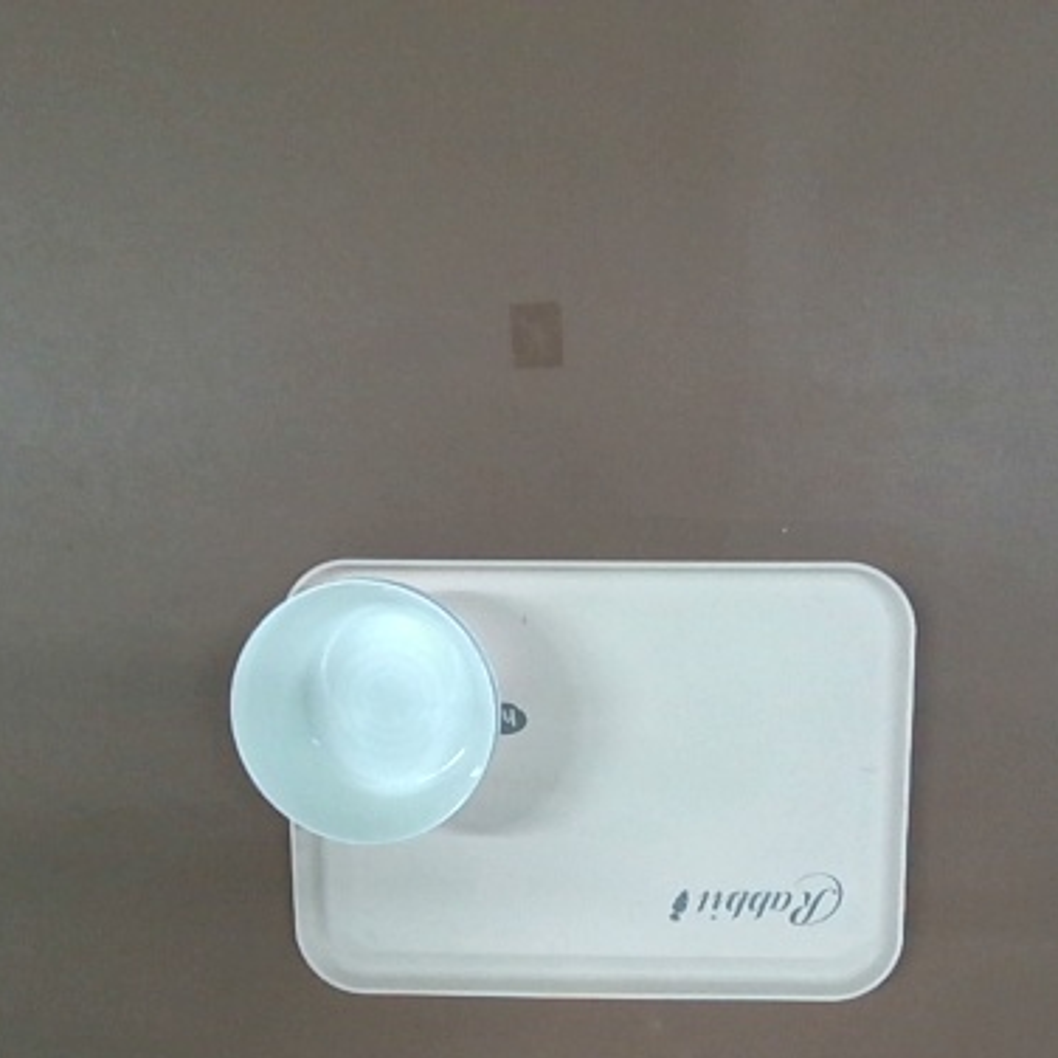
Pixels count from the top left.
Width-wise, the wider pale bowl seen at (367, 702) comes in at 11.9cm.
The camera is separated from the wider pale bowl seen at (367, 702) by 52.6cm.
